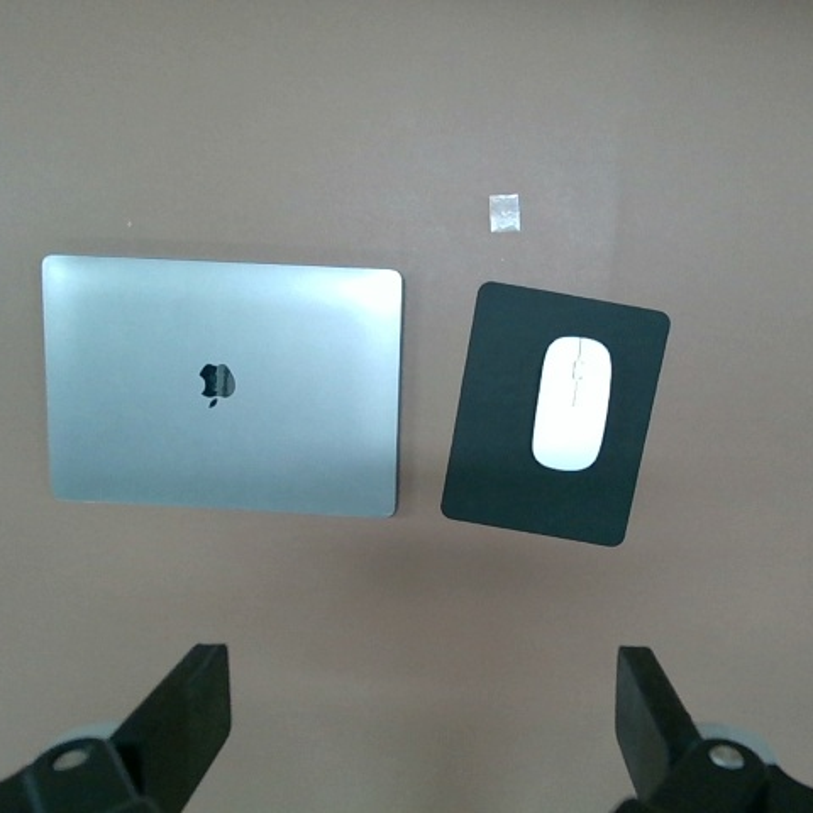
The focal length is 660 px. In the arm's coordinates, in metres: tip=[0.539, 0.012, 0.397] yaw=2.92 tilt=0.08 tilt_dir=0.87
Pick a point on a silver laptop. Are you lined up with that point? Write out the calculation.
Silver laptop: pixel (214, 385)
Where the gripper would land: (472, 410)
Error right in the picture ≈ -0.217 m
Error up in the picture ≈ 0.027 m
Picture right, in the arm's axes = (cos(yaw), sin(yaw)) = (cos(2.92), sin(2.92)) = (-0.976, 0.220)
Picture up, in the arm's axes = (-sin(yaw), cos(yaw)) = (-0.220, -0.976)
Move = error right × picture right + error up × picture up = -0.217 × (-0.976, 0.220) + 0.027 × (-0.220, -0.976) = (0.206, -0.074) m
New position = tip + move = (0.539, 0.012) + (0.206, -0.074) = (0.745, -0.062) m
Distance to move = √(0.206² + (-0.074)²) = 0.219 m
Lined up (within 0.02 m)? 0.219 ≥ 0.02, so no
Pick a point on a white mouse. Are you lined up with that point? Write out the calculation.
White mouse: pixel (575, 380)
Where the gripper would land: (472, 410)
Error right in the picture ≈ 0.088 m
Error up in the picture ≈ 0.024 m
Picture right, in the arm's axes = (cos(yaw), sin(yaw)) = (cos(2.92), sin(2.92)) = (-0.976, 0.220)
Picture up, in the arm's axes = (-sin(yaw), cos(yaw)) = (-0.220, -0.976)
Move = error right × picture right + error up × picture up = 0.088 × (-0.976, 0.220) + 0.024 × (-0.220, -0.976) = (-0.091, -0.004) m
New position = tip + move = (0.539, 0.012) + (-0.091, -0.004) = (0.448, 0.008) m
Distance to move = √((-0.091)² + (-0.004)²) = 0.091 m
Lined up (within 0.02 m)? 0.091 ≥ 0.02, so no
